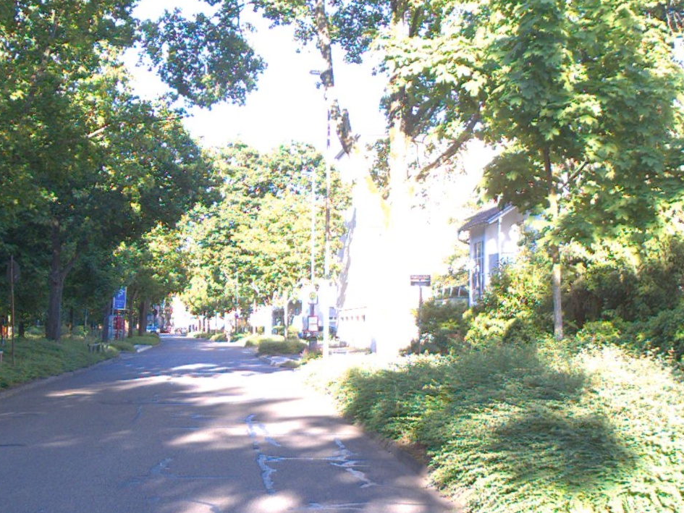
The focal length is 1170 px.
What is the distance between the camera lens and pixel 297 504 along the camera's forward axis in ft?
33.8

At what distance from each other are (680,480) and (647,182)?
18.6 ft

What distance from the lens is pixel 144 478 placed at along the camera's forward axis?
11757mm

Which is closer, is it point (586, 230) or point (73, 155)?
point (586, 230)

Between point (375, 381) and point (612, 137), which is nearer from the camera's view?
point (612, 137)

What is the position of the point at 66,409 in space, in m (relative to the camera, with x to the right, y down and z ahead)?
(-5.24, 2.76, 21.85)

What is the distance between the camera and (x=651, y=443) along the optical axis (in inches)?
353

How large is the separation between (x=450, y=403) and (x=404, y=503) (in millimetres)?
2868

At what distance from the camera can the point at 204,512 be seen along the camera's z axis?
9.66 metres

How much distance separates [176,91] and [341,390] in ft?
37.8

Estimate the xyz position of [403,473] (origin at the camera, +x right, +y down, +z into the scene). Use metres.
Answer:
(0.67, 2.25, 12.72)

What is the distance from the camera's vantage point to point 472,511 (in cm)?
1005

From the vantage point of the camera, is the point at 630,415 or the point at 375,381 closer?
the point at 630,415

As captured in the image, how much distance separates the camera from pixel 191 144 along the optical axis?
45.4 metres

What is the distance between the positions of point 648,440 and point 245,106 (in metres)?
22.1

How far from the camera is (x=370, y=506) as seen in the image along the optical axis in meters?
10.3

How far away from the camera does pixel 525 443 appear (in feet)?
32.1

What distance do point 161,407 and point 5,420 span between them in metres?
3.33

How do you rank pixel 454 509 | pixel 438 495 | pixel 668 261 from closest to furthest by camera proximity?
pixel 454 509, pixel 438 495, pixel 668 261

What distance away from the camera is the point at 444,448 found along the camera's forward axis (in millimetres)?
12006

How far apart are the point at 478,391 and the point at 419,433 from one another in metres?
1.55

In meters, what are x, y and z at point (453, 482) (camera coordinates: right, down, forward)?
(1.06, 2.05, 11.15)

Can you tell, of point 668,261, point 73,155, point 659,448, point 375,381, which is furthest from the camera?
point 73,155
